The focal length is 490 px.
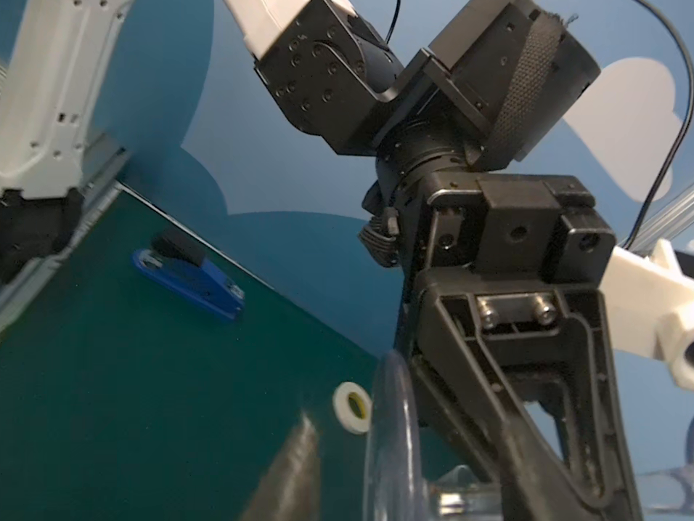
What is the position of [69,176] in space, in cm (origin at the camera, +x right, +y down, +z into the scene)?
(-22.7, -6.9, 42.5)

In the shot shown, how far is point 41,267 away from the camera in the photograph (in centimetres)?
57.5

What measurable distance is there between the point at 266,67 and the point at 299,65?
0.02 meters

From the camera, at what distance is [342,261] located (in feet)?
2.90

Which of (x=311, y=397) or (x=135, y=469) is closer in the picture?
(x=135, y=469)

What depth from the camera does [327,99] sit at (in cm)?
26.0

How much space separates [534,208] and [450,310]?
0.05 m

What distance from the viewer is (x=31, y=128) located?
1.258ft

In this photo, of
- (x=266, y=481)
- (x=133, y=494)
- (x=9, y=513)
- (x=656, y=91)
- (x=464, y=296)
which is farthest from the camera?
(x=656, y=91)

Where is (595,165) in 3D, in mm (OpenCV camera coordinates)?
(416, -148, 764)

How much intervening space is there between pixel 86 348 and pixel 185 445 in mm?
141

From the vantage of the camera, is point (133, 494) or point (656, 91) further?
point (656, 91)

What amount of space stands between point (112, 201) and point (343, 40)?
1.779 feet

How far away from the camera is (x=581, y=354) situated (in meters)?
0.17

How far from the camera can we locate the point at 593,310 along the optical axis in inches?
6.83

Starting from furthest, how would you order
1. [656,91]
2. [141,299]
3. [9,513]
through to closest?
[656,91] → [141,299] → [9,513]

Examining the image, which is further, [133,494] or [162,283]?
[162,283]

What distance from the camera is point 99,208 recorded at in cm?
67.4

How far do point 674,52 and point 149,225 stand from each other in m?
0.81

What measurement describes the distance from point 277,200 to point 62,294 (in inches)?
12.99

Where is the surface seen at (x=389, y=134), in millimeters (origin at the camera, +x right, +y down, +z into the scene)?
(23, -64, 252)

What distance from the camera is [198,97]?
2.357 ft

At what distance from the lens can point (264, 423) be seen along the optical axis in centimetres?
66.8
